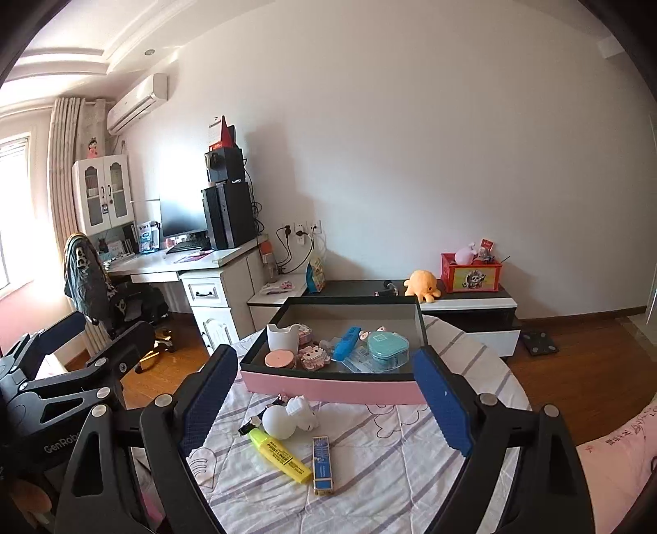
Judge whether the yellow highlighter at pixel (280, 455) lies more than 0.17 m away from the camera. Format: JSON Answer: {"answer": true}
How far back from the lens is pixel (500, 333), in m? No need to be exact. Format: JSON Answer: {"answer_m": 1.1}
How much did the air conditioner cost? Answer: I can't tell its price from the photo.
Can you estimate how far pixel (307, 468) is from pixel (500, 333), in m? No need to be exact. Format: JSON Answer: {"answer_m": 1.3}
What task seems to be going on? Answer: It looks like small items are being sorted into or out of a box on the table.
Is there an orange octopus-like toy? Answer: Yes, on the low cabinet.
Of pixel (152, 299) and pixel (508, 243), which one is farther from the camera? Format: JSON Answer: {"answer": "pixel (152, 299)"}
